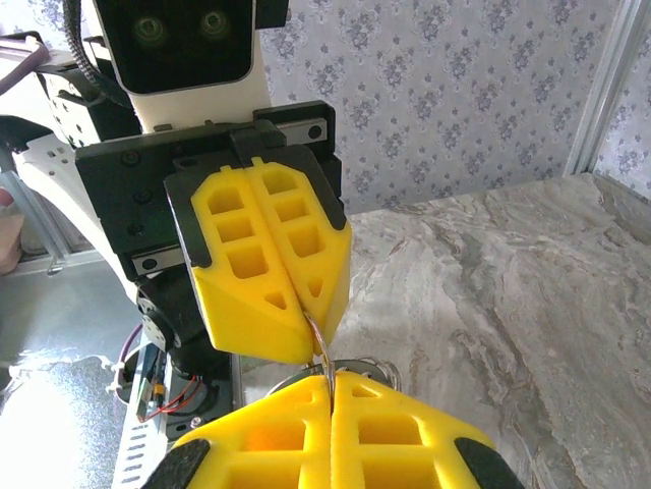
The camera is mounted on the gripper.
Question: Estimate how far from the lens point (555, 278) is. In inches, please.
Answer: 22.1 inches

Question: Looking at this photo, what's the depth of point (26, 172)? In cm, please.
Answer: 40.6 centimeters

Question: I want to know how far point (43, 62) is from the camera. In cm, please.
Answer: 28.4 centimeters

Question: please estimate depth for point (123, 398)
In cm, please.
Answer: 46.0 centimeters

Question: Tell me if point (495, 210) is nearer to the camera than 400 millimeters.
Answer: No

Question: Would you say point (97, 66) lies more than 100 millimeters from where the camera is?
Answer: Yes

